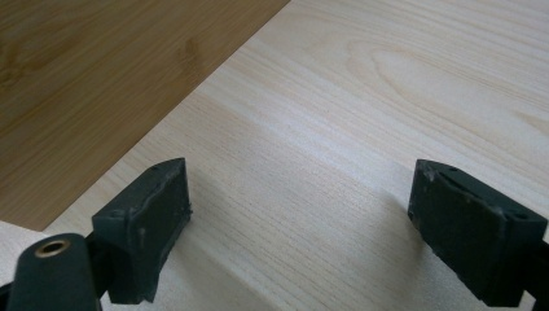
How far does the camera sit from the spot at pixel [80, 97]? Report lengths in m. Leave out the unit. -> 0.087
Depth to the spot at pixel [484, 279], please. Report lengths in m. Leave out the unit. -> 0.063
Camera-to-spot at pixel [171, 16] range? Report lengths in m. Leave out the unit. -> 0.100
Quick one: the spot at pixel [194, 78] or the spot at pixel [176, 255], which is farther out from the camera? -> spot at pixel [194, 78]
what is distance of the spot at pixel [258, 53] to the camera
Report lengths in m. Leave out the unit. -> 0.143
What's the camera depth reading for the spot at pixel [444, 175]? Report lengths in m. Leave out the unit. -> 0.076
